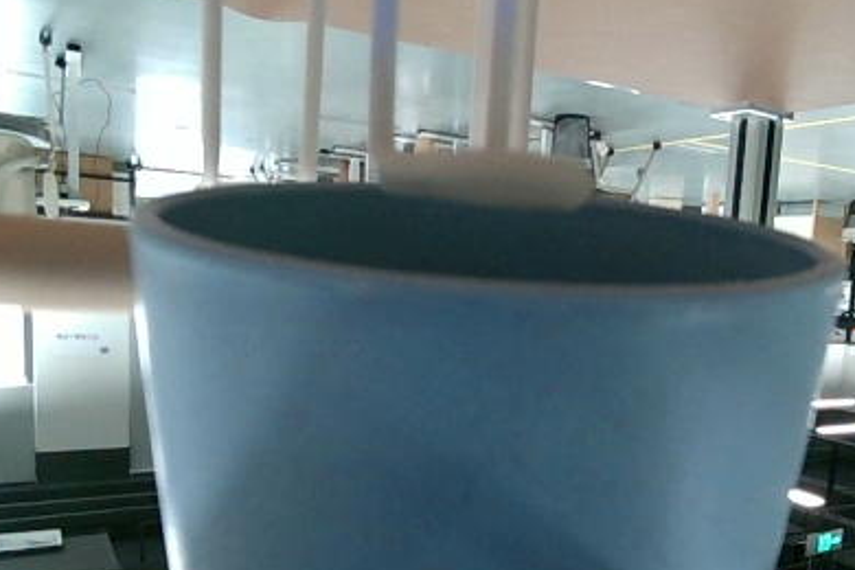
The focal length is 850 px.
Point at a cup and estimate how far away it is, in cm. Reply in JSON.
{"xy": [485, 551], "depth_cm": 8.3}
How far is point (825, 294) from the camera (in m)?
0.087
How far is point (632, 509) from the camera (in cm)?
8.4
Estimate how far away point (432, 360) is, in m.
0.076
